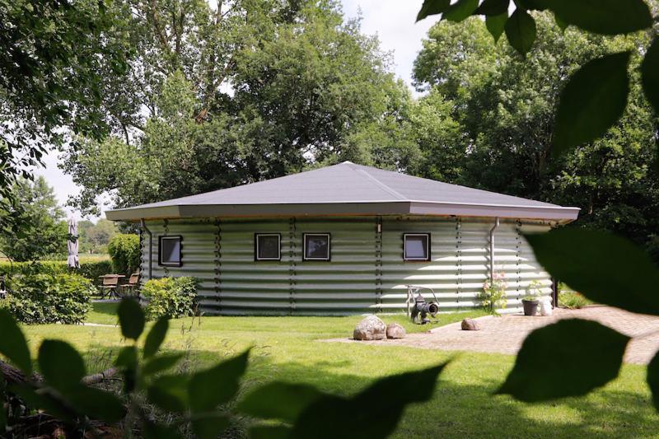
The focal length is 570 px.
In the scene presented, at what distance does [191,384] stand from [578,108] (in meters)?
0.32

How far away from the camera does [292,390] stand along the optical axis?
11.5 inches

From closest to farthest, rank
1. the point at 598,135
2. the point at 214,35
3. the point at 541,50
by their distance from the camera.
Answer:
the point at 598,135, the point at 541,50, the point at 214,35

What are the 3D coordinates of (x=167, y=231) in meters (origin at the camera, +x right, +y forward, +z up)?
(-4.29, 15.20, -0.31)

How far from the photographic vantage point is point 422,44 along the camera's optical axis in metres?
38.5

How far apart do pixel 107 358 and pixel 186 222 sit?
9817 mm

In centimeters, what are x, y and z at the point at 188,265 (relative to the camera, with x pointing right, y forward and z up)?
(-362, 1470, -118)

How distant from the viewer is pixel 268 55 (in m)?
27.5

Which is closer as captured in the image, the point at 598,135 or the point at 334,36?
the point at 598,135

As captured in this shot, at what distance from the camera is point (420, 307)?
12.0 metres

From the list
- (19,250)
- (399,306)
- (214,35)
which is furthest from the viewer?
(214,35)

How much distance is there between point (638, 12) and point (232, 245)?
14.0 m

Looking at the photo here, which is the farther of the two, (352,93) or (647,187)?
(352,93)

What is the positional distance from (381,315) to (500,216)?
144 inches

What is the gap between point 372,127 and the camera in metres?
27.8

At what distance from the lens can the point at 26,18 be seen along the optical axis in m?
5.61

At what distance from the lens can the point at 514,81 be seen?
26094mm

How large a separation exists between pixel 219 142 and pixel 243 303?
44.4ft

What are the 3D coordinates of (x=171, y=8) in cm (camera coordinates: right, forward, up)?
(-821, 2988, 1098)

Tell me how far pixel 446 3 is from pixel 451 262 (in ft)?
44.4

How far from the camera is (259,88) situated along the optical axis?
2888 centimetres

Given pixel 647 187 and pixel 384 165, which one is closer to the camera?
pixel 647 187

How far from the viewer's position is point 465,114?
2875 centimetres
